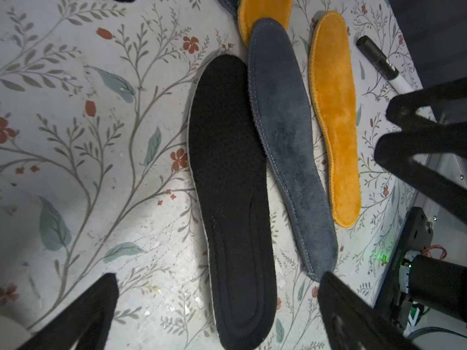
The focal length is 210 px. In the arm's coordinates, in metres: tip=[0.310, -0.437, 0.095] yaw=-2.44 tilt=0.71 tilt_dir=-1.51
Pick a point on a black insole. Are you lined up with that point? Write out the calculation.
Black insole: at (228, 159)
Going straight down, the gripper lands at: (172, 242)
Error right in the image ~ 0.046 m
Error up in the image ~ 0.062 m
Image right, in the arm's axes = (cos(yaw), sin(yaw)) = (cos(-2.44), sin(-2.44)) = (-0.764, -0.645)
Image up, in the arm's axes = (-sin(yaw), cos(yaw)) = (0.645, -0.764)
Move = error right * image right + error up * image up = 0.046 * (-0.764, -0.645) + 0.062 * (0.645, -0.764) = (0.005, -0.077) m
Target = tip + move = (0.310, -0.437) + (0.005, -0.077) = (0.315, -0.514) m
Distance to move = sqrt(0.005**2 + (-0.077)**2) = 0.077 m
Lined up (within 0.02 m)? 0.077 >= 0.02, so no
